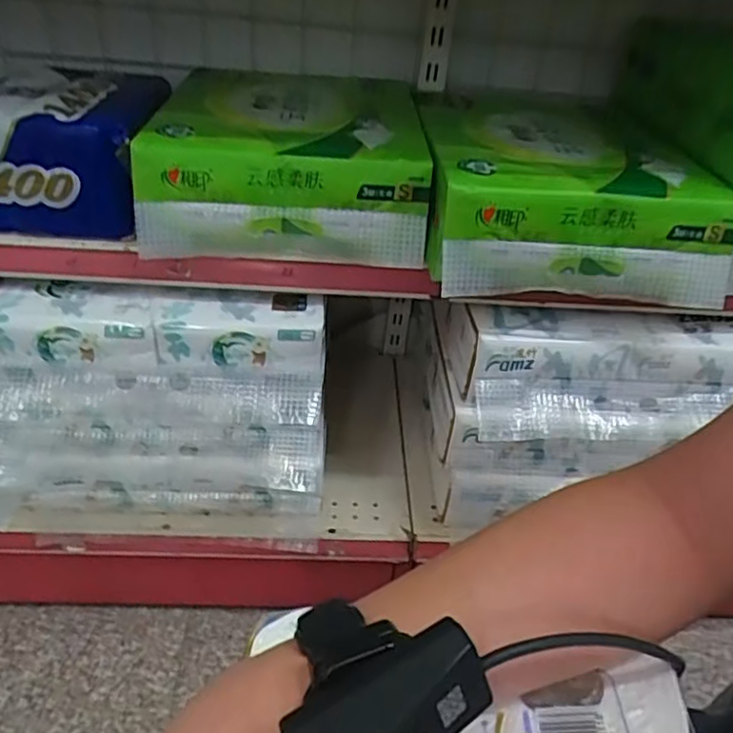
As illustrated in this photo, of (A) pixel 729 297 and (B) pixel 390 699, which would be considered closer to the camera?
(B) pixel 390 699

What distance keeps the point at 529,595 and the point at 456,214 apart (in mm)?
364

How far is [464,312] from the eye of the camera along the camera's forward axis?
2.180 ft

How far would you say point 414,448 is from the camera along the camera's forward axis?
3.006 feet

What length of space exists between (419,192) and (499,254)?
0.092 meters

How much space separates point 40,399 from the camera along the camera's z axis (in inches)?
24.48

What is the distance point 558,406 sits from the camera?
2.107 ft

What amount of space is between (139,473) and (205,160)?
35.3 cm

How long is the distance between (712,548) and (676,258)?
39.4cm

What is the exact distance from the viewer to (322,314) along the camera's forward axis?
24.88 inches

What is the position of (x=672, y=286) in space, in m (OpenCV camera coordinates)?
(0.284, -0.075, 0.592)

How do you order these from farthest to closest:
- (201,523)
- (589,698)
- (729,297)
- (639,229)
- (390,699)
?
1. (201,523)
2. (729,297)
3. (639,229)
4. (589,698)
5. (390,699)

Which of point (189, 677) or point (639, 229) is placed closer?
point (639, 229)

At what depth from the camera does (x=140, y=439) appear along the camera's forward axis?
679 millimetres

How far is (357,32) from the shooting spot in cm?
74.7

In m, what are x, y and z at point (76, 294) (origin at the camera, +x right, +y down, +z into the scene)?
(-0.285, -0.071, 0.627)

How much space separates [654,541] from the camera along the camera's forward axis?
0.278 metres

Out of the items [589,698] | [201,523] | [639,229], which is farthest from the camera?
[201,523]

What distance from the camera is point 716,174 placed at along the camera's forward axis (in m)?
0.622

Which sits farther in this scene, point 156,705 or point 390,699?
point 156,705

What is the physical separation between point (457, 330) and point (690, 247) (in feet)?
0.782

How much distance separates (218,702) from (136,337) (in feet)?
1.417

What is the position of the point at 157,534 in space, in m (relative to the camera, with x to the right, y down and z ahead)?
(-0.242, 0.194, 0.739)
